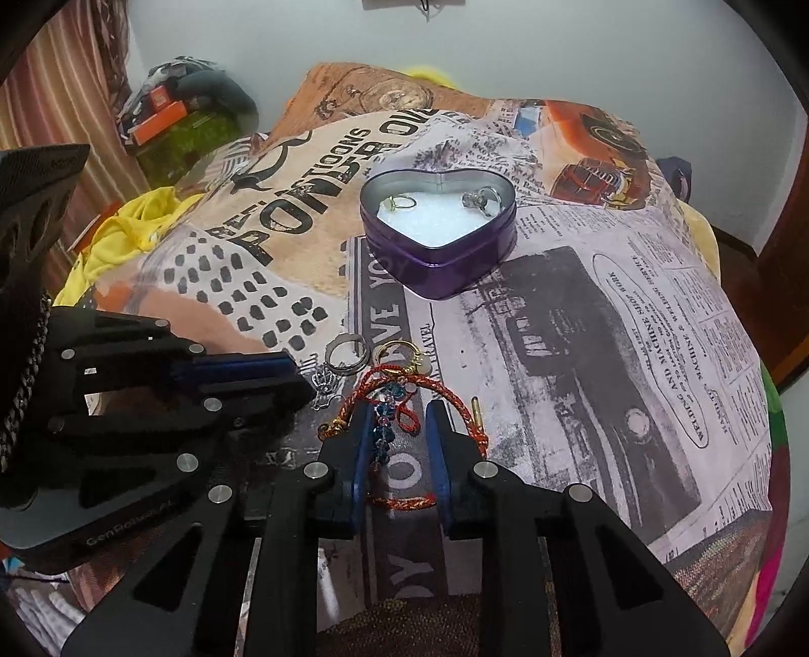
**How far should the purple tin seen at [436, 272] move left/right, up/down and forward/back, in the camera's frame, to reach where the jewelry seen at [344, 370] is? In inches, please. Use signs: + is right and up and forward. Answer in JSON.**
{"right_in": -1.8, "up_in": -1.9, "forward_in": -0.5}

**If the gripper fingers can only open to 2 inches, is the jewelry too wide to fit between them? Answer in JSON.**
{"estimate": false}

